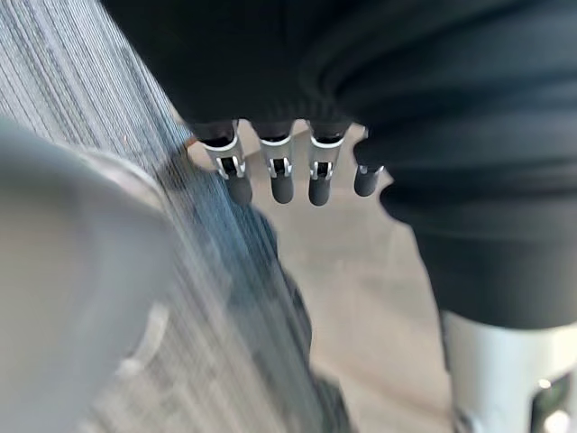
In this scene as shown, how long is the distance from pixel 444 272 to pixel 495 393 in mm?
34

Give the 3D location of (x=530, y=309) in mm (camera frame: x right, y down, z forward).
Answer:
(52, 19, 60)

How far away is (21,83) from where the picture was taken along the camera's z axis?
40.6 centimetres

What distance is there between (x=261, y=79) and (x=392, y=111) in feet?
0.11

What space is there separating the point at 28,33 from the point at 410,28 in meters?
0.61

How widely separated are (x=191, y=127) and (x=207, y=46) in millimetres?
53

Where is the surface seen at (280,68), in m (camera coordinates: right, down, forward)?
(-0.004, -0.037, 0.065)

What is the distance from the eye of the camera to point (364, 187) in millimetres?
172

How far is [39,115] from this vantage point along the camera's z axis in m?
0.42

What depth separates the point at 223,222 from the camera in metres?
0.62

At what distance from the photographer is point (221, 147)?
0.13m

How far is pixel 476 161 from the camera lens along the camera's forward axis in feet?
0.17

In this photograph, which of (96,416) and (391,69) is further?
(96,416)

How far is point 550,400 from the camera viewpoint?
2.54 inches

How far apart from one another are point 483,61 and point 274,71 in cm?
4.3

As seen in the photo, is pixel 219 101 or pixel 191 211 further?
pixel 191 211

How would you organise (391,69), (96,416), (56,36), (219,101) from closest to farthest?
1. (391,69)
2. (219,101)
3. (56,36)
4. (96,416)

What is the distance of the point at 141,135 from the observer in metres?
0.51

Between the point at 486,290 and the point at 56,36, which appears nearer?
the point at 486,290

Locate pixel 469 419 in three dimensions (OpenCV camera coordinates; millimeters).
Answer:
(50, 56, 78)

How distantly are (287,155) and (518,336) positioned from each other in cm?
13.1

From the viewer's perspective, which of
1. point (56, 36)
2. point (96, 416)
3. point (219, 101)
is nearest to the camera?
point (219, 101)

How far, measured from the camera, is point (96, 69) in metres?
0.46
